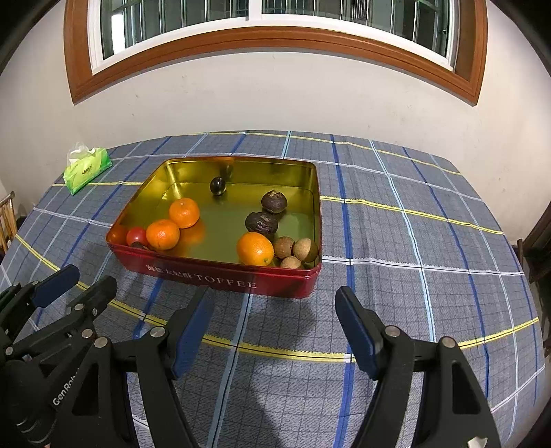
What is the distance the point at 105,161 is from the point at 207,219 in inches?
15.11

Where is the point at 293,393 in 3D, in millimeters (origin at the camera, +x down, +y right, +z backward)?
(135, 17, -142)

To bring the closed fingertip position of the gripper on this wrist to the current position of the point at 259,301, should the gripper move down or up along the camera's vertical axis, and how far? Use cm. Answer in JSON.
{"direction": "down", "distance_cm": 3.0}

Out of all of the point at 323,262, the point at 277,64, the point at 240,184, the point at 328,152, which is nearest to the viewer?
the point at 323,262

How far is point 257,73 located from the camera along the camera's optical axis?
469 mm

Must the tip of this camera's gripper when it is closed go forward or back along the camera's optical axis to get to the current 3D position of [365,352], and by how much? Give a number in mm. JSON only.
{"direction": "back", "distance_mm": 61}

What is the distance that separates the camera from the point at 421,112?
472 mm

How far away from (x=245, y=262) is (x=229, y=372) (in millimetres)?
108

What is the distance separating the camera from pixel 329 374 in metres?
0.152

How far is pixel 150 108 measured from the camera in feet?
1.751

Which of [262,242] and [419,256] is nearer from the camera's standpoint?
[262,242]

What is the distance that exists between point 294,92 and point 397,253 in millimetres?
511

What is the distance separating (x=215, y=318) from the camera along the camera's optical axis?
0.187 m

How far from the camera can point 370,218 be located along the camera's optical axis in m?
0.280

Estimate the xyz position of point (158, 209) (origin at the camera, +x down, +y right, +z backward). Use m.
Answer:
(-0.036, -0.174, -0.285)

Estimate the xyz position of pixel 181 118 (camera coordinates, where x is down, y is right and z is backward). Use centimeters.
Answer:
(-37.4, -29.9, -57.1)

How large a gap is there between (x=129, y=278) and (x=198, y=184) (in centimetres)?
18.4

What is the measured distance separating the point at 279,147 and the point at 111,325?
0.424 meters

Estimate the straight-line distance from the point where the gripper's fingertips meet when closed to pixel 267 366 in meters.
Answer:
0.085

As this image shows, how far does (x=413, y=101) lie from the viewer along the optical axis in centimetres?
45.4

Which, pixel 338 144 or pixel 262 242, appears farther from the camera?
pixel 338 144

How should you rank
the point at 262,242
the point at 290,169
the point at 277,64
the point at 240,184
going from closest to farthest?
1. the point at 262,242
2. the point at 290,169
3. the point at 240,184
4. the point at 277,64

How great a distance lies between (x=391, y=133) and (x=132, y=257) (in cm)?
73.0

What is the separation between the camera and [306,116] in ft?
1.828

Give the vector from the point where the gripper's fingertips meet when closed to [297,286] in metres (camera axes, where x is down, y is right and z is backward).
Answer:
(0.011, 0.020, -0.055)

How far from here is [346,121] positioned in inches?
21.63
